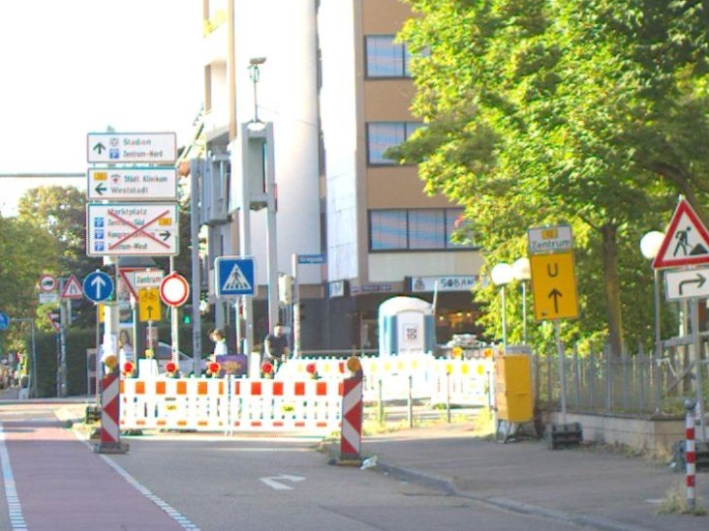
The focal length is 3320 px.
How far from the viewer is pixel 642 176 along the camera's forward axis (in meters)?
41.3

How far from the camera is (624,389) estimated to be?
149 ft

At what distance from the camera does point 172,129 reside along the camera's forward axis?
7075 centimetres

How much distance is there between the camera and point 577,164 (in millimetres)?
41253

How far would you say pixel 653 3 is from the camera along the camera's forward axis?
27.5 m

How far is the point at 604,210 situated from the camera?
1974 inches

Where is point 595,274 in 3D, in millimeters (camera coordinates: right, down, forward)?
(3198, 116, 44483)

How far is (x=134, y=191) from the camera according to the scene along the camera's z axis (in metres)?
70.6

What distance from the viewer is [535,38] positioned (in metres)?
41.2

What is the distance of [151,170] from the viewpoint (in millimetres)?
70686
